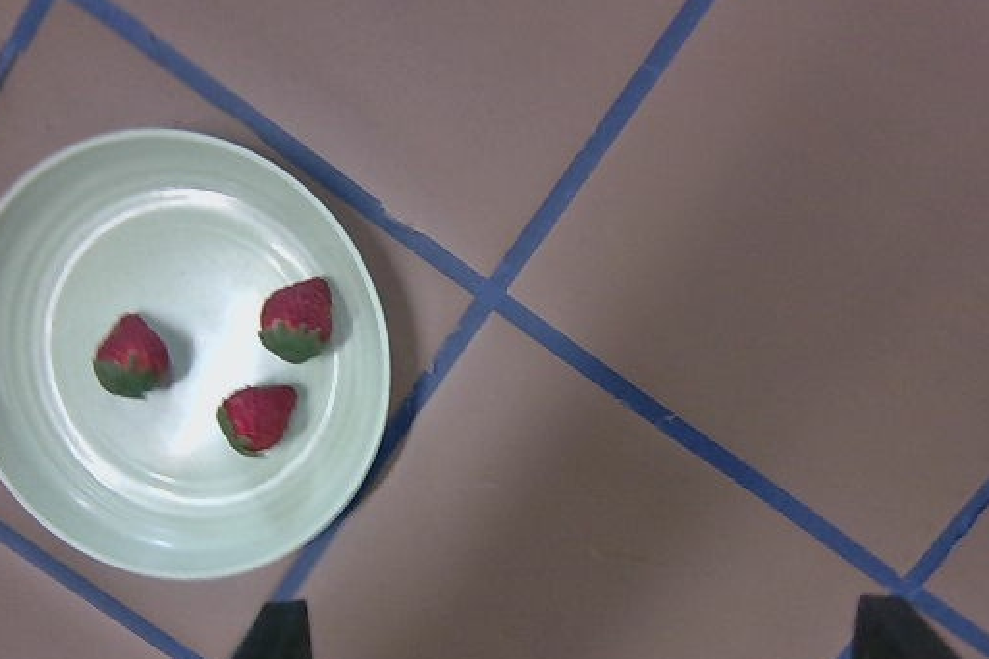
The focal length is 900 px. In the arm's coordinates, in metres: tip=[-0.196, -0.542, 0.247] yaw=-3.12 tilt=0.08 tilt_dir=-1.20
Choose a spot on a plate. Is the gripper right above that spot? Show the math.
Plate: at (176, 228)
Going straight down, the gripper lands at: (568, 416)
Offset right in the image ≈ -0.178 m
Offset up in the image ≈ 0.091 m
Image right, in the arm's axes = (cos(yaw), sin(yaw)) = (cos(-3.12), sin(-3.12)) = (-1.000, -0.022)
Image up, in the arm's axes = (-sin(yaw), cos(yaw)) = (0.022, -1.000)
Move = offset right × image right + offset up × image up = -0.178 × (-1.000, -0.022) + 0.091 × (0.022, -1.000) = (0.180, -0.087) m
Target = tip + move = (-0.196, -0.542) + (0.180, -0.087) = (-0.016, -0.629) m
Length of the move = √(0.180² + (-0.087)²) = 0.200 m
Lined up (within 0.02 m)? 0.200 ≥ 0.02, so no
